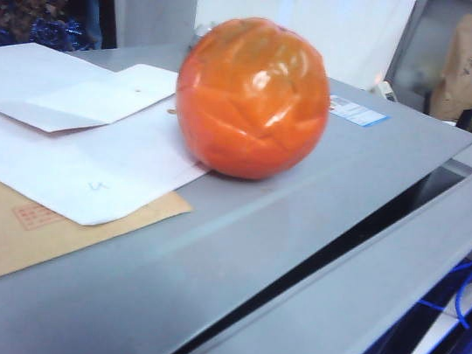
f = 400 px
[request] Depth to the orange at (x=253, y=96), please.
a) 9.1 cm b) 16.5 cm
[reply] b
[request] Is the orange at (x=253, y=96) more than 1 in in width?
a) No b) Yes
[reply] b
